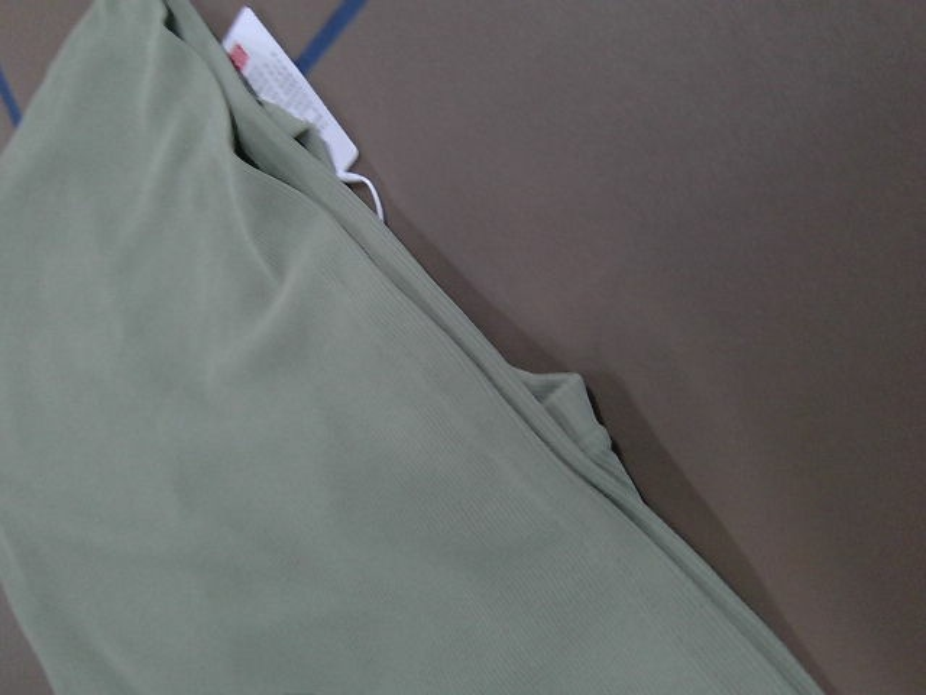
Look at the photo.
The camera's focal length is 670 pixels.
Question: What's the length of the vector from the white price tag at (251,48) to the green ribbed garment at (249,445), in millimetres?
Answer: Approx. 182 mm.

